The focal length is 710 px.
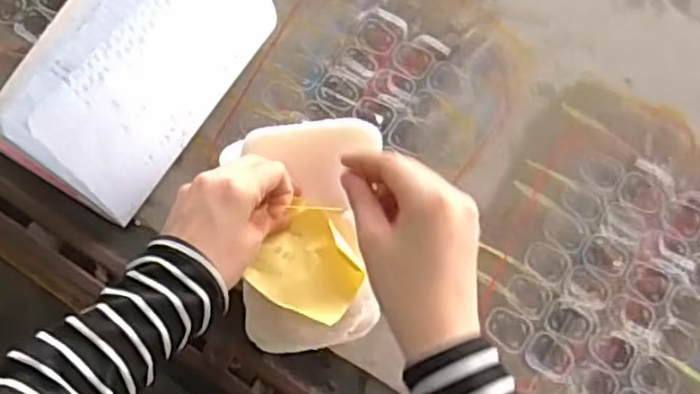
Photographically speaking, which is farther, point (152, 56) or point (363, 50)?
point (363, 50)

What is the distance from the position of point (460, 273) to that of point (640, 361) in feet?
1.176

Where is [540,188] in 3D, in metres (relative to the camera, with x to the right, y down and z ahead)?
(0.179, -0.009, 0.731)

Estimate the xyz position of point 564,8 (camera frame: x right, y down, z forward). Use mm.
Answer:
(215, -196, 783)

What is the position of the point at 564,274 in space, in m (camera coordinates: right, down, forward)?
(0.195, 0.072, 0.710)

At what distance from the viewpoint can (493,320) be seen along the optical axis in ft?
2.261

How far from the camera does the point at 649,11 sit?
799 mm

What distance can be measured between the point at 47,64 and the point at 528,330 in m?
0.507

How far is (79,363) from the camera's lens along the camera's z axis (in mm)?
380

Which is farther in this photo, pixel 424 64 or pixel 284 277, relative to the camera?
pixel 424 64

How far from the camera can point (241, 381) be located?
2.033ft

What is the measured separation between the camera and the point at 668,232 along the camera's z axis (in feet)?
2.417

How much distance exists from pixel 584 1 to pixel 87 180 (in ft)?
1.778

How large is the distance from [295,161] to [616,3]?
1.481ft

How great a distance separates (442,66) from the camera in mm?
747

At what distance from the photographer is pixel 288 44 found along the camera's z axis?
2.393 ft

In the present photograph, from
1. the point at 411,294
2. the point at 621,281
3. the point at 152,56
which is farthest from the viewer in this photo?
the point at 621,281

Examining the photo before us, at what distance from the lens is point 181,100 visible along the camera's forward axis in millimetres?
626

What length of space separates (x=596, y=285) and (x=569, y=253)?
3.7cm

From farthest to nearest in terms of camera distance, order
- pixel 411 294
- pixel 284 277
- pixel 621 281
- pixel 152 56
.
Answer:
pixel 621 281 → pixel 152 56 → pixel 284 277 → pixel 411 294

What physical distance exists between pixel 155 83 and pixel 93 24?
0.325 feet

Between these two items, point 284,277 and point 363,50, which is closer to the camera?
point 284,277

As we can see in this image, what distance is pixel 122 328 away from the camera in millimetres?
393
